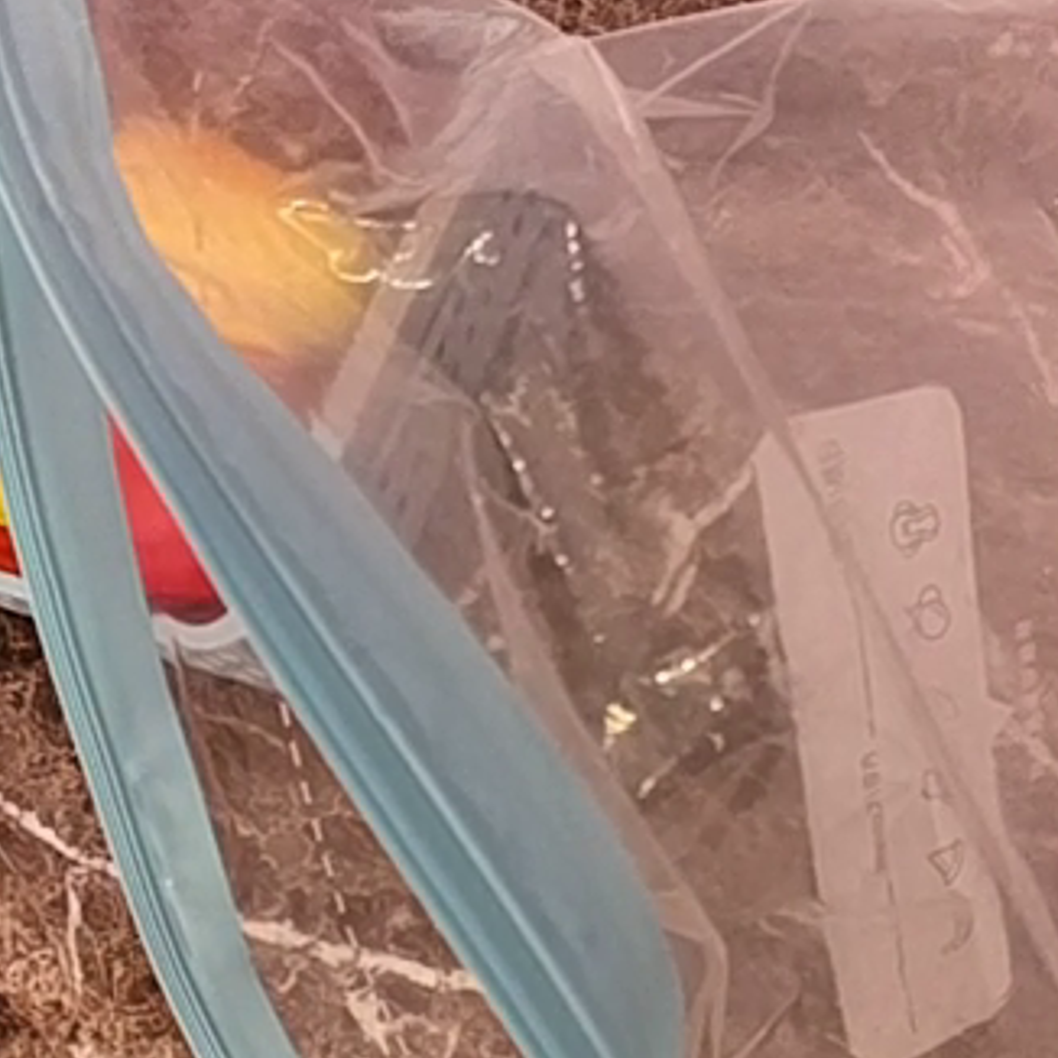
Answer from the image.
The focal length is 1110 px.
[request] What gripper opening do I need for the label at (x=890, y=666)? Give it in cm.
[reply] about 5.5 centimetres
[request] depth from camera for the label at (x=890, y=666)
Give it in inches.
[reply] about 11.5 inches
